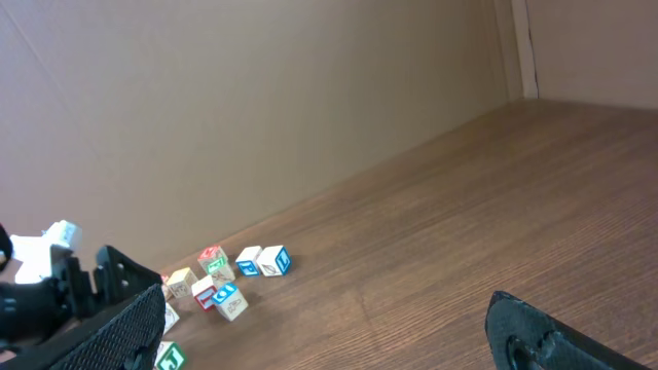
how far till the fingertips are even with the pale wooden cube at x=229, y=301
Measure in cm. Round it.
24 cm more.
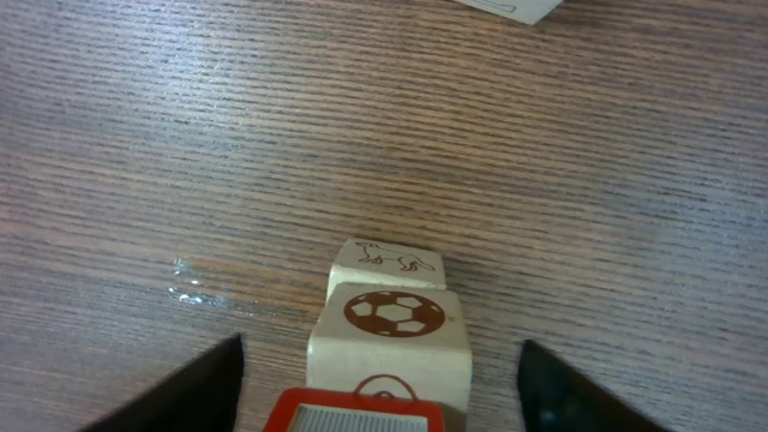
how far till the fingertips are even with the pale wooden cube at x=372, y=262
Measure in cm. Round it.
2 cm more.
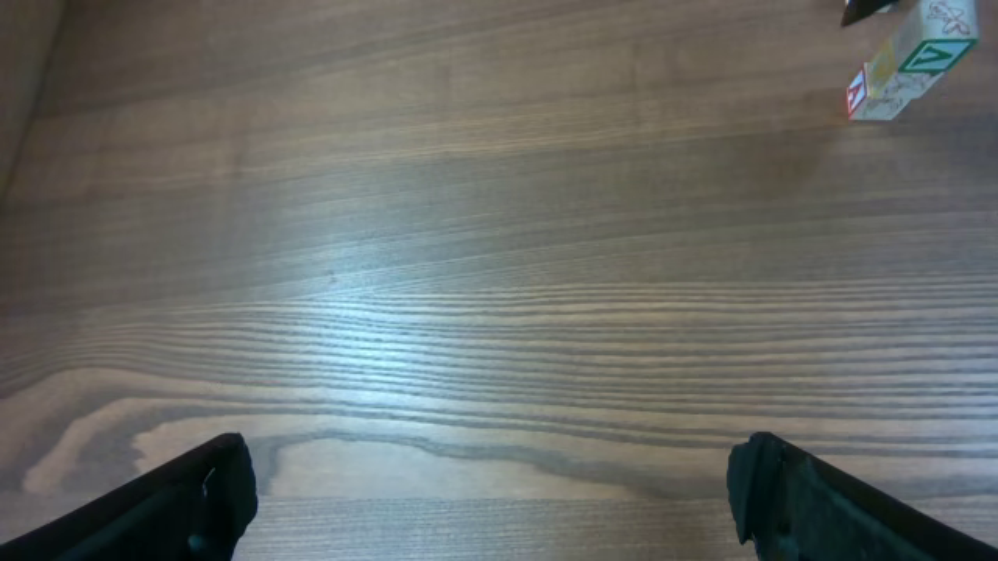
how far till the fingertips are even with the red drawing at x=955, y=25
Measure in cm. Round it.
27 cm more.
